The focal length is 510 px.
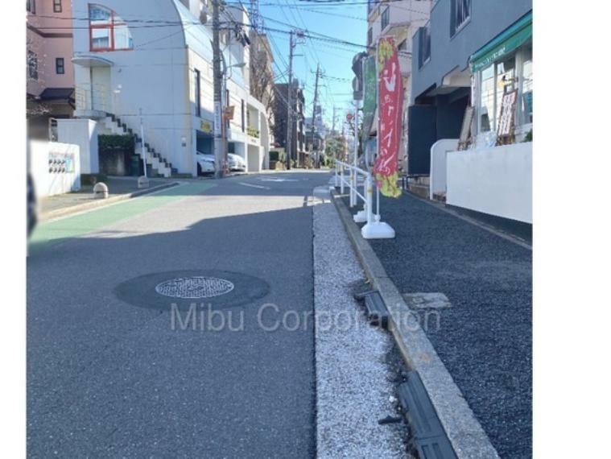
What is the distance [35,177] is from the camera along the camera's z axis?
3.01 feet

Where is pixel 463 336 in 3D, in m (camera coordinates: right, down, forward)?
(1.13, 0.76, 3.64)

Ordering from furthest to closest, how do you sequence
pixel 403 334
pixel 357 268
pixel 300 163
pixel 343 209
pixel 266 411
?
pixel 300 163 → pixel 343 209 → pixel 357 268 → pixel 403 334 → pixel 266 411

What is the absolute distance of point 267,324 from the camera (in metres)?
4.21

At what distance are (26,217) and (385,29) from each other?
3285cm

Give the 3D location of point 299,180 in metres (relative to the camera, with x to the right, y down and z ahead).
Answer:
(-0.31, -2.34, 24.44)

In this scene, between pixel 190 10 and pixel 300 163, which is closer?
pixel 190 10

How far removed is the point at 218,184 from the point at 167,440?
18142 millimetres

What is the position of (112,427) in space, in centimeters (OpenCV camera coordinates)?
(-100, 102, 263)

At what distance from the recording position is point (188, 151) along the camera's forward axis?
1011 inches

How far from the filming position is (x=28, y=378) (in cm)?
313

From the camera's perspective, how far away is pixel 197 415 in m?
2.77

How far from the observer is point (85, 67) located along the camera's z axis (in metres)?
25.5

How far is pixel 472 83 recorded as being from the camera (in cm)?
1218

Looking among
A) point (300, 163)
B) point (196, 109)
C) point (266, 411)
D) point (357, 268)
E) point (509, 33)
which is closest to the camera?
point (266, 411)

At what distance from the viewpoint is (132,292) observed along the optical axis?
4.98m

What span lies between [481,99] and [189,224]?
7.27m

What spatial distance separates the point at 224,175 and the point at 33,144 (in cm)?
2601

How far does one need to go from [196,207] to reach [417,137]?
8.58 meters

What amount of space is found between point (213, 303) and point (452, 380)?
244 centimetres

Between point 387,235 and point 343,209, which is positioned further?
point 343,209

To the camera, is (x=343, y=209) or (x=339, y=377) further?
(x=343, y=209)

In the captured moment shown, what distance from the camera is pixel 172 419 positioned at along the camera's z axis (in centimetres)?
271
